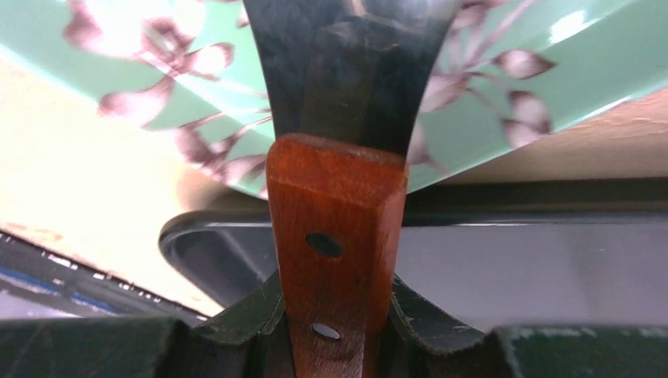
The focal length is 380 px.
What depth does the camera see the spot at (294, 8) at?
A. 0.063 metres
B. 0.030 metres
A

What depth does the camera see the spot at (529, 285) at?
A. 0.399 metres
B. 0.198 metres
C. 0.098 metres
B

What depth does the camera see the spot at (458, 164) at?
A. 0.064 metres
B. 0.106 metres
B

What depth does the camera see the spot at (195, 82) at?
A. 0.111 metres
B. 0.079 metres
A

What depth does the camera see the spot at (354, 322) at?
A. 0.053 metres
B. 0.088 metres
B

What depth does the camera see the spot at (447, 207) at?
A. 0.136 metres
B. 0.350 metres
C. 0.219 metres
A

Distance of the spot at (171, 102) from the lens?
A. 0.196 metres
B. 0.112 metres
B

